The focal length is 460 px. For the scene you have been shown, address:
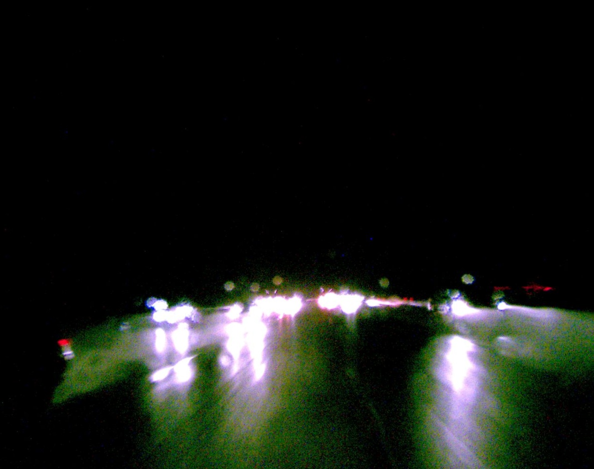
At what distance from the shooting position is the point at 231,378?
9.21 m

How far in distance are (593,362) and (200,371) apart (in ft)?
28.7

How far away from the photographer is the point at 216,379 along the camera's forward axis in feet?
30.0

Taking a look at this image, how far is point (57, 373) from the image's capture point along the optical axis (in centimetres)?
676

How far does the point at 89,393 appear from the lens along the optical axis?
795 cm

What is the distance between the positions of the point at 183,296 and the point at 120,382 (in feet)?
187

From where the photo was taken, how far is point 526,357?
35.0 feet

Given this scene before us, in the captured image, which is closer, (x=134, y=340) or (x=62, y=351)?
(x=62, y=351)

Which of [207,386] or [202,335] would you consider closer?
[207,386]

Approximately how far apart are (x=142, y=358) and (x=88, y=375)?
2306 mm

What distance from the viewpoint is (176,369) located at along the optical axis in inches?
422

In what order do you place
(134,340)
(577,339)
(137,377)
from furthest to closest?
(134,340), (577,339), (137,377)

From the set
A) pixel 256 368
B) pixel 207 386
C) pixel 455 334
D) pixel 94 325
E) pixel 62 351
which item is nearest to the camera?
pixel 62 351

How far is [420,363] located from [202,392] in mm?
5026

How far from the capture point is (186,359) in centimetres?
1233

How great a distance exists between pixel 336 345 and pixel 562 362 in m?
6.48

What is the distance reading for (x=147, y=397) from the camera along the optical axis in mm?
7594

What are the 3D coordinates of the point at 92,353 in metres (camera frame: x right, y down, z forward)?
(-6.68, 3.79, 14.45)

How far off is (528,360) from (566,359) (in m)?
0.86

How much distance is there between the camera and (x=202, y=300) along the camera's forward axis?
73187 millimetres

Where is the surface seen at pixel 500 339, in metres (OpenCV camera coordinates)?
(6.44, 3.31, 14.31)

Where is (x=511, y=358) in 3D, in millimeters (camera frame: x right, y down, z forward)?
(5041, 2894, 10515)

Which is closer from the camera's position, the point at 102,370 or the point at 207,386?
the point at 207,386
